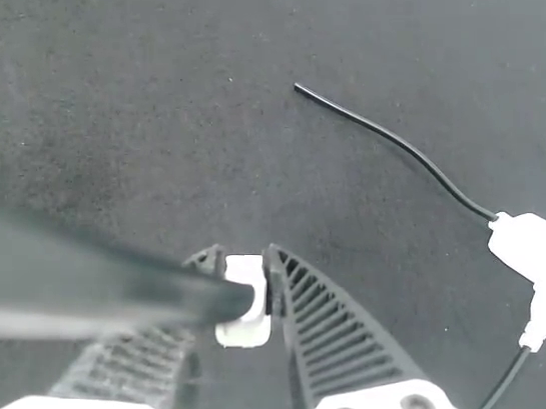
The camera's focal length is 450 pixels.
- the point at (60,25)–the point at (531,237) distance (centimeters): 26.2
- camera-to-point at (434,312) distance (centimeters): 22.1
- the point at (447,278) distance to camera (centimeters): 22.8
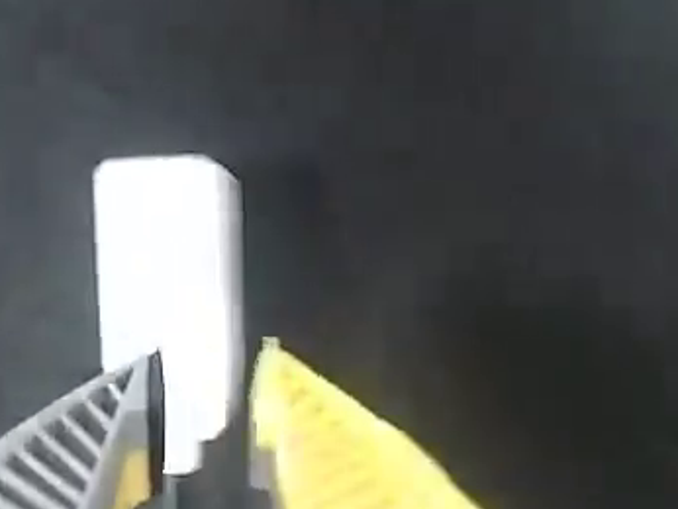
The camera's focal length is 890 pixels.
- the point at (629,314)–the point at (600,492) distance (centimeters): 3.3
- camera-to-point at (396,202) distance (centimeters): 16.5
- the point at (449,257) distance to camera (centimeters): 16.7
